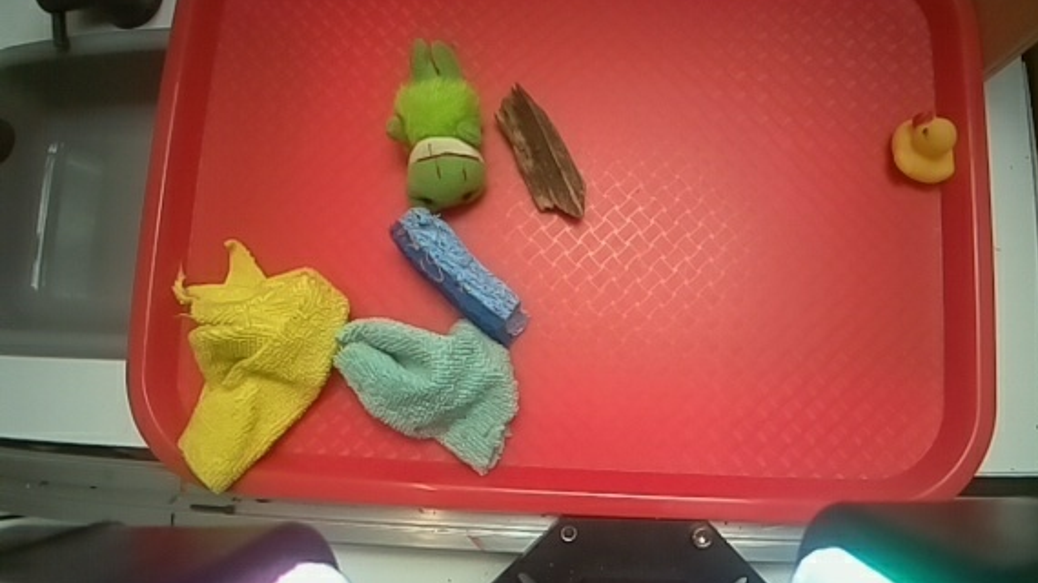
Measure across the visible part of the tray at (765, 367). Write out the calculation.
Real size ≈ 40.5 cm
Edge pixels: (148, 193), (989, 224)
Apparent size = √((989 − 148)² + (224 − 193)²) = 842 px
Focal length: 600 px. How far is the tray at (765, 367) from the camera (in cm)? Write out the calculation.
Distance from the camera = focal length × real size ÷ apparent size = 600 × 40.5 ÷ 842 = 28.9 cm
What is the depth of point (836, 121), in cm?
29.1
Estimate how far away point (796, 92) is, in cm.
29.2
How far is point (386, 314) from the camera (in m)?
0.286
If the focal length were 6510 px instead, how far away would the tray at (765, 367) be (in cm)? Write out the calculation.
Distance from the camera = focal length × real size ÷ apparent size = 6510 × 40.5 ÷ 842 = 313.1 cm
